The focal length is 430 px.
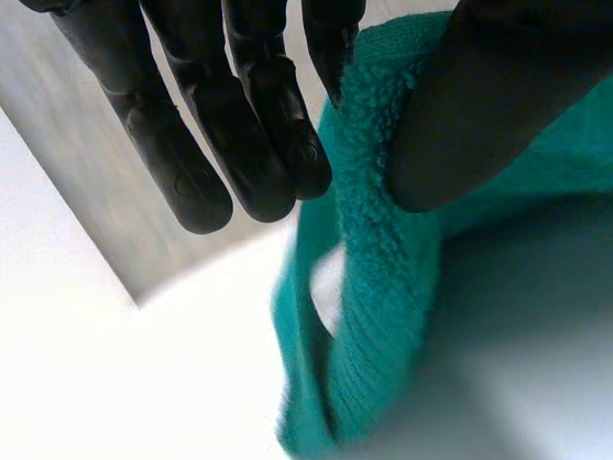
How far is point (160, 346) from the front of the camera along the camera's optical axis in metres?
0.492

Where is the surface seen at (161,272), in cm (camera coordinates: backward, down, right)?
(-70.7, 6.9, -23.5)

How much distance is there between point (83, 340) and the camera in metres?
0.537

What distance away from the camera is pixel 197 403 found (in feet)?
1.116

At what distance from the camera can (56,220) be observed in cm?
61.3

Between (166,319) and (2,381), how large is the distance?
0.620ft

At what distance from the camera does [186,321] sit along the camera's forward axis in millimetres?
521

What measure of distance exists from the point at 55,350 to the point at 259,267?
24.9 centimetres

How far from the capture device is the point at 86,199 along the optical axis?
2.197 feet

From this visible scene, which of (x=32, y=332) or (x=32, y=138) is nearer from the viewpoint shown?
(x=32, y=332)

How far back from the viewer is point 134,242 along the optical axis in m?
0.692

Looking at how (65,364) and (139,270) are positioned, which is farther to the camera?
(139,270)

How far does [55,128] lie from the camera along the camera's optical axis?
0.640 meters

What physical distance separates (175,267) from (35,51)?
36.9cm

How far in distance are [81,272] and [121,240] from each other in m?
0.093

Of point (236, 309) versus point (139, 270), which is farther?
point (139, 270)

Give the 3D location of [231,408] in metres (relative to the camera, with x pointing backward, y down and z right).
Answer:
(-0.311, 0.128, -0.053)

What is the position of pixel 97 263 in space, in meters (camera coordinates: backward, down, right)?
(-0.656, 0.050, -0.314)

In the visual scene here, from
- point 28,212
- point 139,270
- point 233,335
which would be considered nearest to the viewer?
point 233,335

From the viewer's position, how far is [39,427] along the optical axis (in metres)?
0.417

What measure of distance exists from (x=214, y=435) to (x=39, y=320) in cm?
30.9

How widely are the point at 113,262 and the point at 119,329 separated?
128 mm

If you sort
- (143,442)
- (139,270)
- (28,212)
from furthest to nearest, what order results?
(139,270), (28,212), (143,442)
